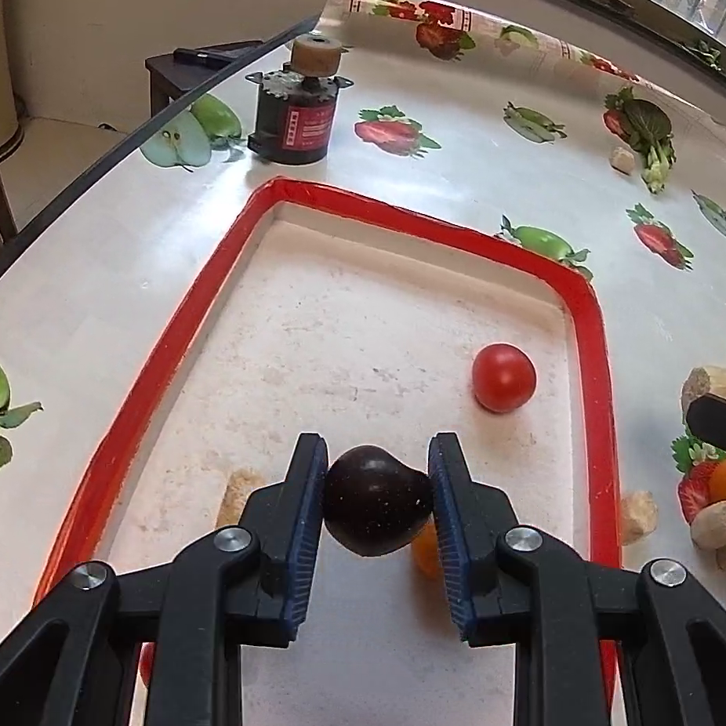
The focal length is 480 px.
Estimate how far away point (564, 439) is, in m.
0.233
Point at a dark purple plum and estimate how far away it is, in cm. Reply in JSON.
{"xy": [373, 503], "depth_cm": 10.6}
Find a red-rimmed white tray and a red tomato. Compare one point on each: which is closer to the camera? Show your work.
Red-rimmed white tray: at (593, 357), depth: about 24.6 cm
Red tomato: at (504, 377), depth: about 21.7 cm
Compare the depths: 21.7 < 24.6
Closer: red tomato
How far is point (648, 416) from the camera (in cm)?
25.7
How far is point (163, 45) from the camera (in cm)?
128.1
